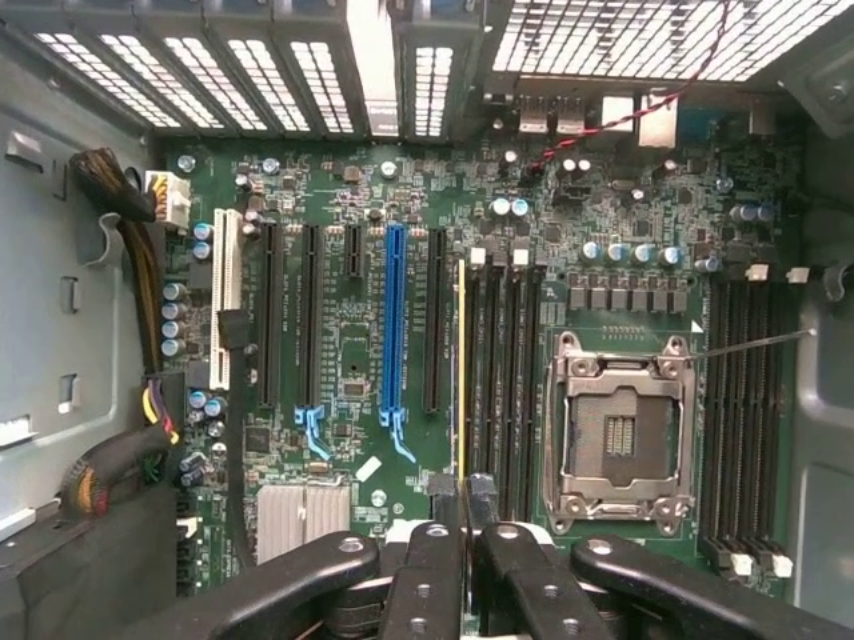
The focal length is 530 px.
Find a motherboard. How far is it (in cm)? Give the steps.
Location: (475, 310)
Opposite edges: (167, 362), (793, 362)
Span in the image = 793 − 167 = 626 px
Actual span ≈ 31.9 cm
Depth = focal length × actual span ÷ span in the image = 530 × 31.9 ÷ 626 = 27.0 cm
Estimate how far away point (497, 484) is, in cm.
26.3
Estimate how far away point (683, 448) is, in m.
0.266
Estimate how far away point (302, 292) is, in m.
0.258
